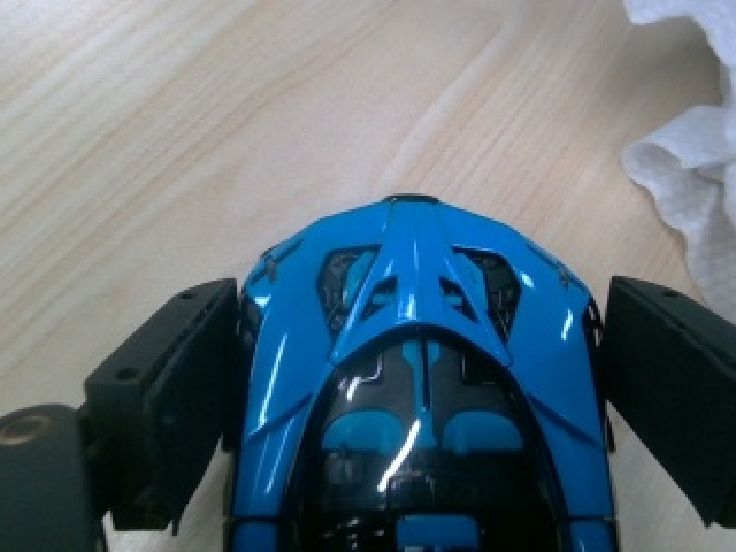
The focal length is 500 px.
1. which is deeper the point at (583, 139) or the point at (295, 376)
point at (583, 139)
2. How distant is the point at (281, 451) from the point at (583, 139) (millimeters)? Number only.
112
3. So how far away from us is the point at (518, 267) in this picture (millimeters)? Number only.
87
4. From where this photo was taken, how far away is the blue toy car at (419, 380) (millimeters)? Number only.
77
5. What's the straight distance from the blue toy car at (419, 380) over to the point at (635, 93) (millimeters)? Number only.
114
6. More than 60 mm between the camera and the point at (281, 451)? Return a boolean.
true
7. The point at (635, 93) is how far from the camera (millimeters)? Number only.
139
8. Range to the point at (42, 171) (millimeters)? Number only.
124
